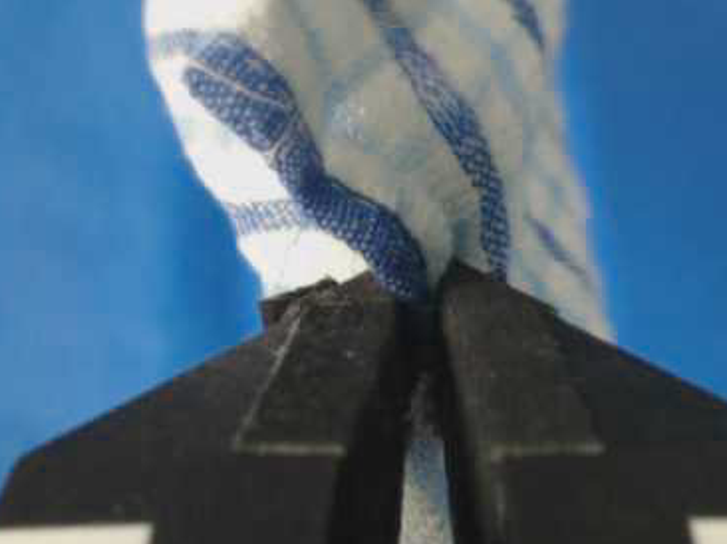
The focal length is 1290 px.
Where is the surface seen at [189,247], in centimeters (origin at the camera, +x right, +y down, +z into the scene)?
(-5.0, -0.7, 37.7)

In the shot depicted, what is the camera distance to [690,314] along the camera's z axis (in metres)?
0.352

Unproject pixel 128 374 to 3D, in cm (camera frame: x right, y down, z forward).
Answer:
(-6.8, 2.9, 37.7)

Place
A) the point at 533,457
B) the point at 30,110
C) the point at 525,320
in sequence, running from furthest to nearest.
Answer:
the point at 30,110 → the point at 525,320 → the point at 533,457

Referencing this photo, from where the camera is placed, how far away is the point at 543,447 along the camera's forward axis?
90 mm

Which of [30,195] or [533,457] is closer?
[533,457]

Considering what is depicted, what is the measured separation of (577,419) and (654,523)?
17 millimetres

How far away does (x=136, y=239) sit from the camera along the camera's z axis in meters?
0.376

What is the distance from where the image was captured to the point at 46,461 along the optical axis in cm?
8.7

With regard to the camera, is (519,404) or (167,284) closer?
(519,404)

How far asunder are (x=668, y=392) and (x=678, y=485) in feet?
0.064

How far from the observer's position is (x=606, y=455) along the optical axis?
0.087 metres

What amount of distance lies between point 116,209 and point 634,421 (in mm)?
297

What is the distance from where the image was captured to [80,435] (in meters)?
0.093

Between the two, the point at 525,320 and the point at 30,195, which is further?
the point at 30,195

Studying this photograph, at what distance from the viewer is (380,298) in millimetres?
135

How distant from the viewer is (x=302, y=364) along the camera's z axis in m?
0.109

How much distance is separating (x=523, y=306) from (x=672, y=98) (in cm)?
24.1

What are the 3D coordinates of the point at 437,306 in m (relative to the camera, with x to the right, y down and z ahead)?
(0.008, 0.004, 0.134)

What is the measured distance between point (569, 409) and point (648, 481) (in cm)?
1.5

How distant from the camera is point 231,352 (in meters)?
0.115

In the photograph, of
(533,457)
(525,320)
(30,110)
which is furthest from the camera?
(30,110)
